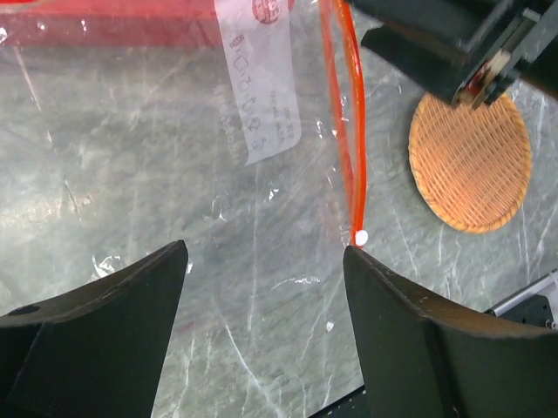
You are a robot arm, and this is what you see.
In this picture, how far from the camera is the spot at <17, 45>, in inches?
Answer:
10.1 inches.
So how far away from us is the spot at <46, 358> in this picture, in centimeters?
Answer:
6.1 centimeters.
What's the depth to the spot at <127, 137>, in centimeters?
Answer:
27.9 centimeters.
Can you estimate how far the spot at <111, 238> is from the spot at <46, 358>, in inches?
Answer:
9.1 inches.
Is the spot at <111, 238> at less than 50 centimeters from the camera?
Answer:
Yes.
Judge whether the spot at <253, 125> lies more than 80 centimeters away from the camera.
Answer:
No.
